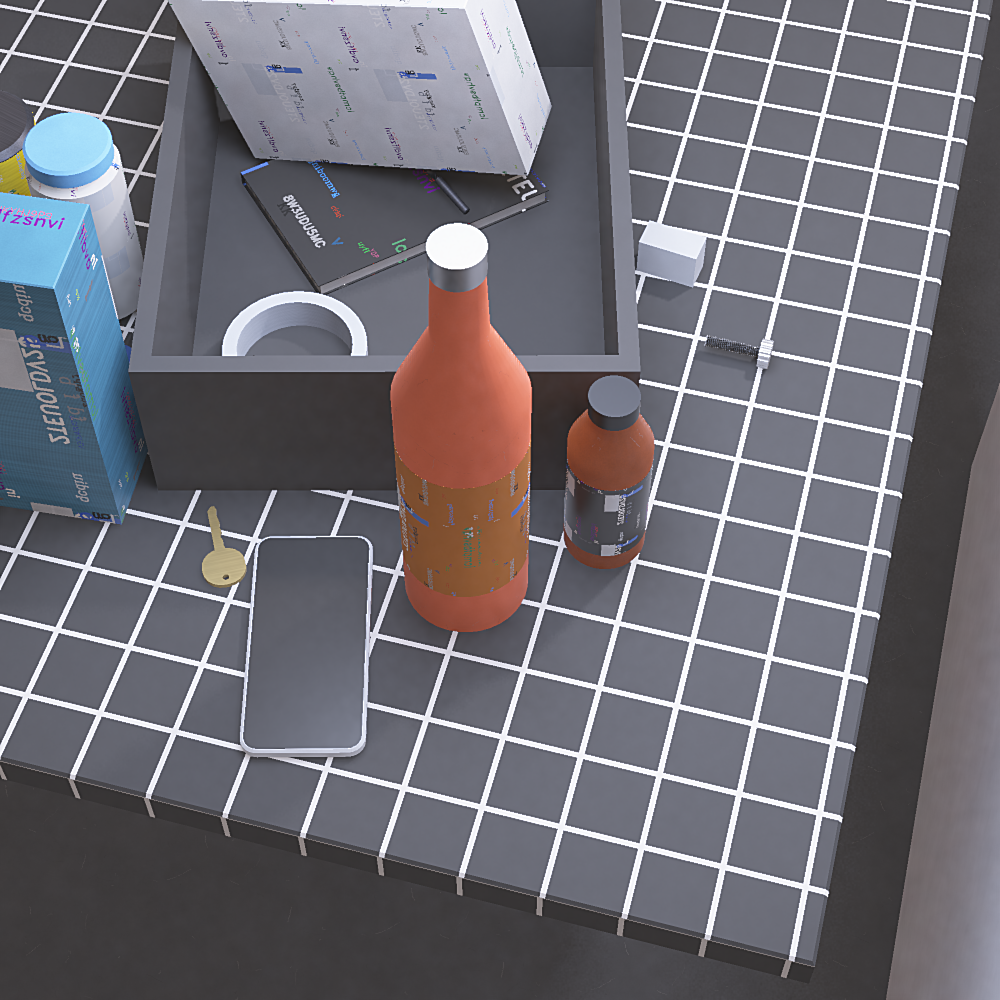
**depth of the bolt at (x=744, y=348) relative to the bottle at (x=462, y=449), how much more
Use m. A rough figure will do. Digits only.**
0.3

**How far from the camera would you say the block at (x=671, y=253) is (m)? A rough figure will do. Digits only.**
1.3

**depth from camera for point (x=163, y=275)
Use m. A rough figure will do. Digits only.**
1.2

**What's the straight distance from the phone at (x=308, y=647) over to the bottle at (x=462, y=449) (m)? A rough figure will do. Digits only.**
0.2

**Tell me the distance from the viewpoint to point (x=506, y=226). Use m. A rough figure will do. Digits only.**
1.3

